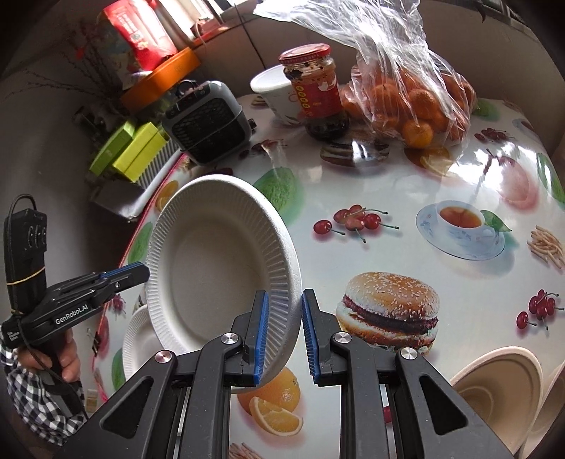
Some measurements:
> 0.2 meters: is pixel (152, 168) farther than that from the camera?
yes
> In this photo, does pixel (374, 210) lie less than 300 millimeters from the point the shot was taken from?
yes
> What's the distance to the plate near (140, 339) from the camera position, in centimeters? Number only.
22.8
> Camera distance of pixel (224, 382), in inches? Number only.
2.4
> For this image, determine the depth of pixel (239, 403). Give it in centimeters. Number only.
16.7
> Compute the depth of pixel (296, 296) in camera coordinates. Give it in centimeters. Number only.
11.6
